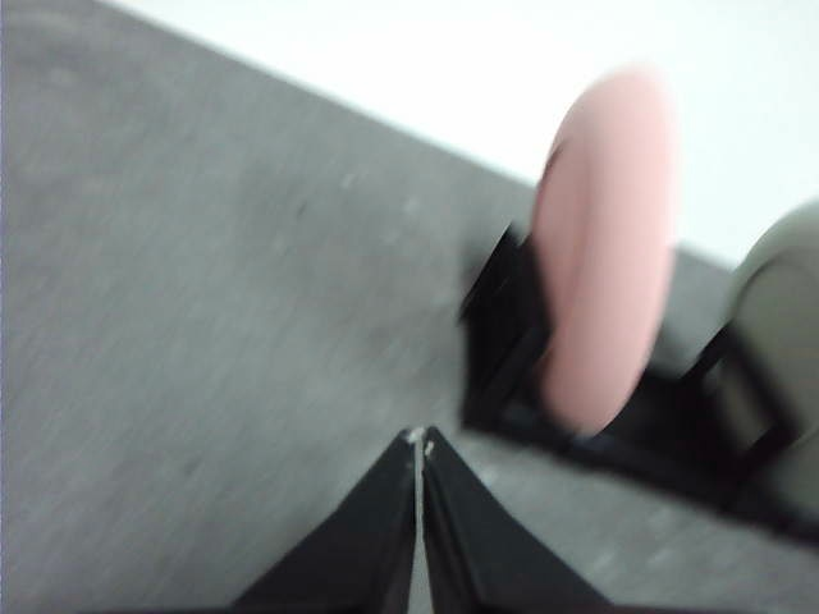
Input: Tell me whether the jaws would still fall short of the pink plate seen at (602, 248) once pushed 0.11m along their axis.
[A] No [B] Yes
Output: B
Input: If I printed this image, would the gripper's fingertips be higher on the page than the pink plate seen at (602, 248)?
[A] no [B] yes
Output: A
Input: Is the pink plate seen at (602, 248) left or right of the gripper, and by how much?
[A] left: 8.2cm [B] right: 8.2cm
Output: B
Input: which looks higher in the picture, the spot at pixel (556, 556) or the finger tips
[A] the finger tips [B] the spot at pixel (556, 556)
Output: A
